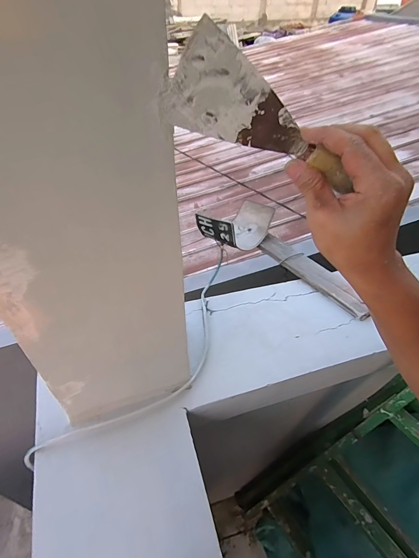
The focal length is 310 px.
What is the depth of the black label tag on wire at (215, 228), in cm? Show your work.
Opposite edges: (195, 214), (236, 247)
Real span ~ 12.4 cm
Span in the image = sqrt((236 - 195)**2 + (247 - 214)**2) = 53 px
Distance = focal length * real span / span in the image = 310 * 12.4 / 53 = 72.5 cm
